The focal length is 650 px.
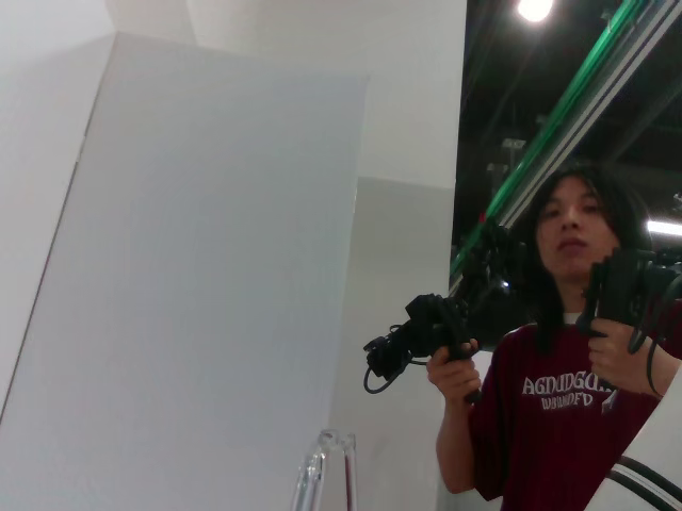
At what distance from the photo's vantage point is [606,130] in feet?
16.00

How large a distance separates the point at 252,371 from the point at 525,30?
4.22 meters

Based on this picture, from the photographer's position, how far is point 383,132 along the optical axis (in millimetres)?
2205

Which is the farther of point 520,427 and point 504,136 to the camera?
point 504,136

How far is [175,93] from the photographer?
96.2 cm

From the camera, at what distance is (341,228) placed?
912 millimetres

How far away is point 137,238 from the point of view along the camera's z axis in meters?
0.87

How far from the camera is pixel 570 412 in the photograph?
1024 millimetres

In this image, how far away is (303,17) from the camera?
234.2 cm

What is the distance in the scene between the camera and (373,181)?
2.14 metres

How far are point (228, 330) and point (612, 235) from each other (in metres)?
0.68

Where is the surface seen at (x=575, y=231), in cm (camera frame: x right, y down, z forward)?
(41.6, -4.6, 112.5)

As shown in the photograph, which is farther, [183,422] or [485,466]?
[485,466]

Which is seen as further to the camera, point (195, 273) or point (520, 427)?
point (520, 427)

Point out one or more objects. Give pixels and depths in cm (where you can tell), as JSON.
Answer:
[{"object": "glasses", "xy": [312, 476]}, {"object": "person", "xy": [559, 351], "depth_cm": 108.0}]

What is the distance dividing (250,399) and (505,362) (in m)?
0.53

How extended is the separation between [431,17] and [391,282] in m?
1.04

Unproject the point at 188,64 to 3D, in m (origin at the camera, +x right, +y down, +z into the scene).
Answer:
(-0.220, -0.293, 0.985)
